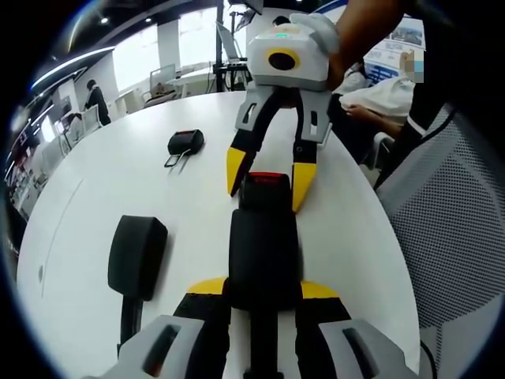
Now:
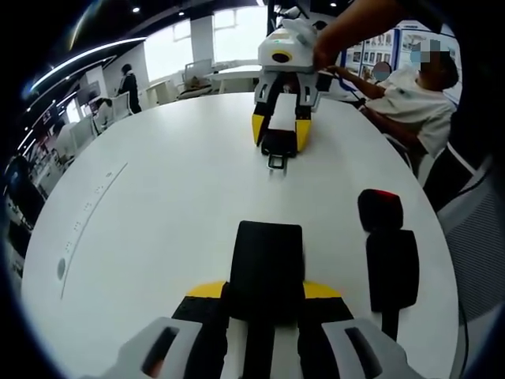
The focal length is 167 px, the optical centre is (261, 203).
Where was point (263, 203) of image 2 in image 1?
[157, 197]
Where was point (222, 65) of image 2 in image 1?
[188, 69]
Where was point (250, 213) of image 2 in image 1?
[145, 207]
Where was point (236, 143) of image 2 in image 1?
[157, 148]
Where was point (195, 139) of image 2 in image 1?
[129, 149]
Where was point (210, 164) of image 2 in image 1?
[132, 170]
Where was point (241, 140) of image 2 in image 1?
[161, 145]
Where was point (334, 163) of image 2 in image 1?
hidden
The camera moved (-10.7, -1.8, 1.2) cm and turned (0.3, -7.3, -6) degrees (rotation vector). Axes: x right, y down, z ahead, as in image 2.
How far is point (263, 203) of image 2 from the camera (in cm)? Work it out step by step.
Match in image 1: (157, 197)
Lens distortion: too large to triangulate
Depth by eye ≈ 18.3 cm
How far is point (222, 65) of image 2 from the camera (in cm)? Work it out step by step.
Match in image 1: (188, 69)
Lens distortion: too large to triangulate
Depth by eye ≈ 301.8 cm
